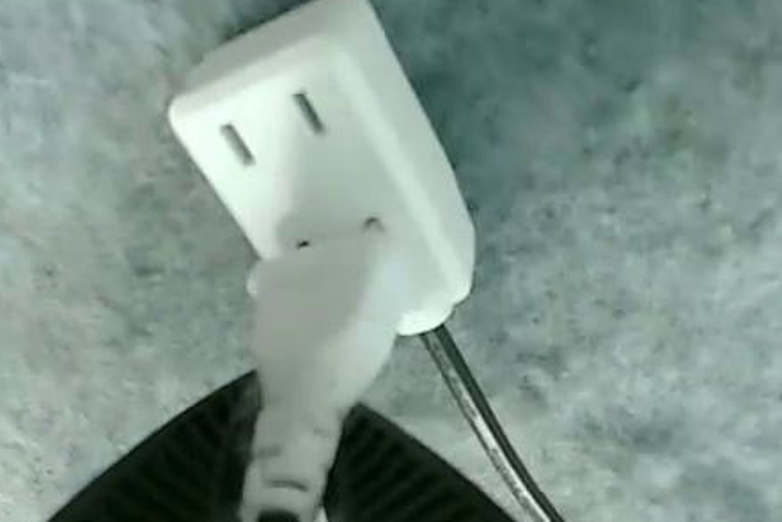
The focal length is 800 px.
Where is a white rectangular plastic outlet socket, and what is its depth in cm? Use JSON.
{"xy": [302, 121], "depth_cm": 11.1}
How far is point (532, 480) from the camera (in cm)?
17.1
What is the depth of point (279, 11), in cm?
12.1
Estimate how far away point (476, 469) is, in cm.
17.1
